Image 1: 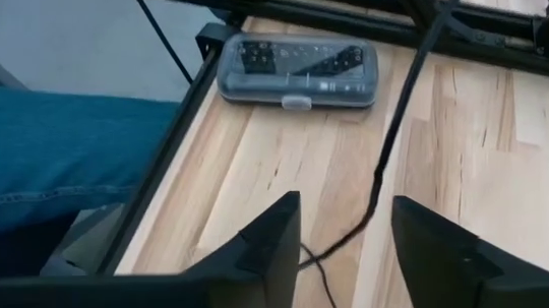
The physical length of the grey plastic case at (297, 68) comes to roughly 0.157 m.
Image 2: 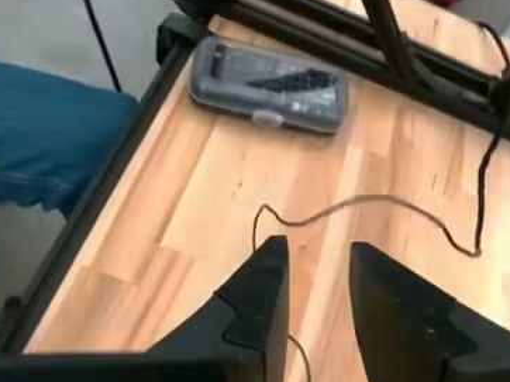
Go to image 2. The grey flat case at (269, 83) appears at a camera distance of 0.441 m.
